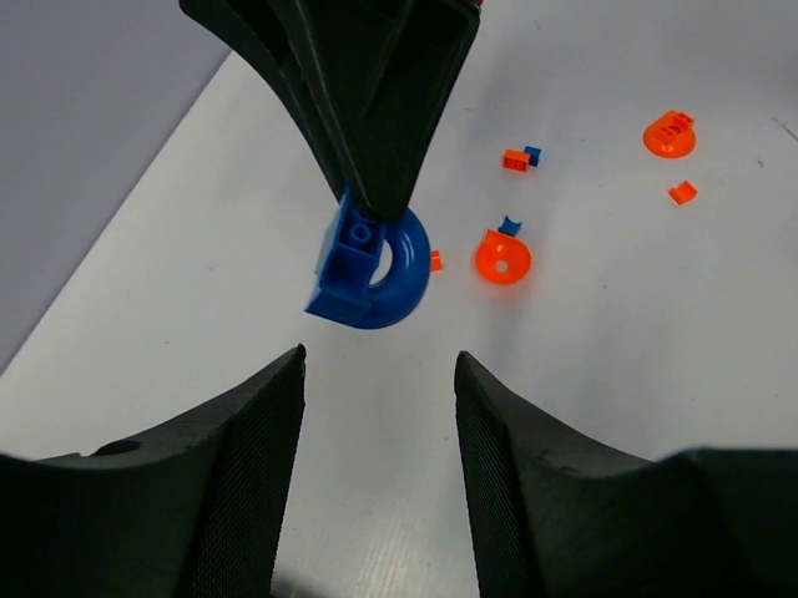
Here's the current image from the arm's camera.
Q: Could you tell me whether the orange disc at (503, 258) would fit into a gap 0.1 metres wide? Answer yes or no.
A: Yes.
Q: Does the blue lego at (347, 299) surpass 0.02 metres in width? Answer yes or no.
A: Yes.
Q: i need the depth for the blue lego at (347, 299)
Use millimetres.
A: 151 millimetres.
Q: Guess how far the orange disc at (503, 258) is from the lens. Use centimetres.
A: 41.9 centimetres.
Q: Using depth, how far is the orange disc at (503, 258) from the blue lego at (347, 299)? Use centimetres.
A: 29.1 centimetres.
